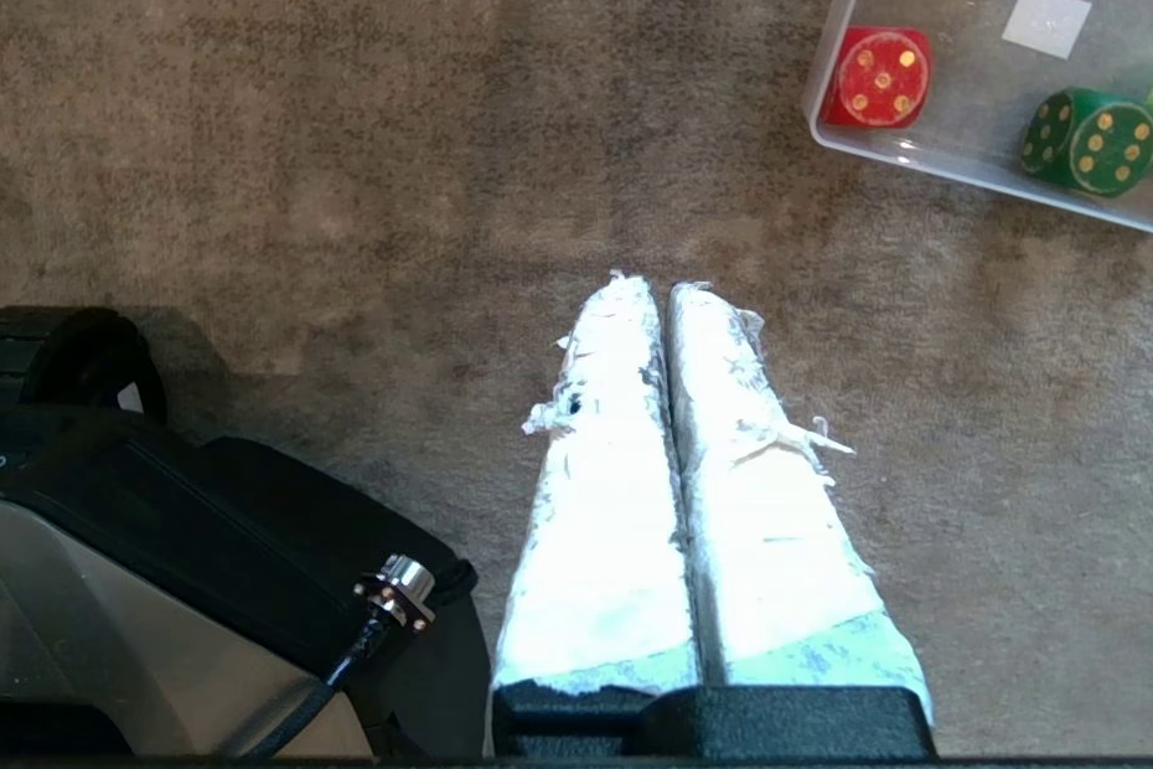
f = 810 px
Does a leftward nudge carry the green die near 1091,135 away from the centre or toward the centre of the image?

Toward the centre

Does the red die near 877,94 fall inside the left half of the frame?

No

If you trim the photo inward from its left edge, which gets cut off first, the green die near 1091,135 or the red die near 877,94?

The red die

